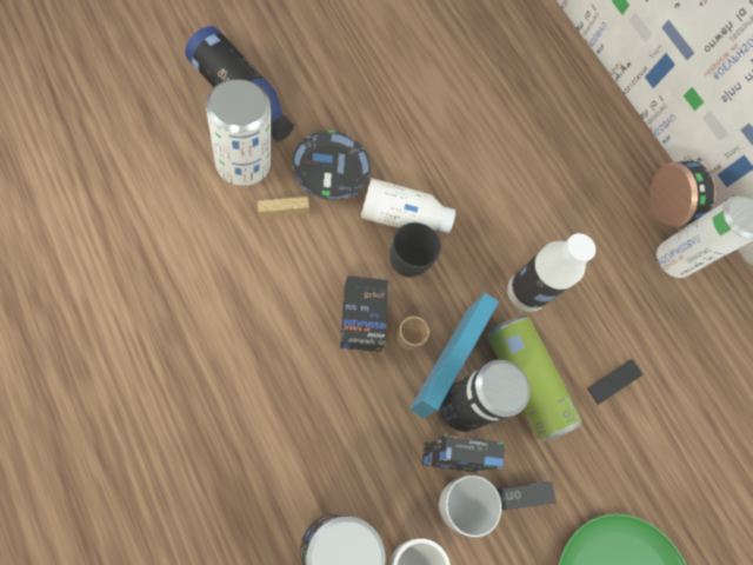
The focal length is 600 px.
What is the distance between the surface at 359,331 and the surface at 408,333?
about 0.07 m
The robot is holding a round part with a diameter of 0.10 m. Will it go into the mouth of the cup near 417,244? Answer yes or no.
no
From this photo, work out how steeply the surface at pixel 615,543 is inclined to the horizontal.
about 0 deg
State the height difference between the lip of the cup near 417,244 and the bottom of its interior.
about 0.04 m
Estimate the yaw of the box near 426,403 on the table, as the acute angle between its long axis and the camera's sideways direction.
about 58 deg
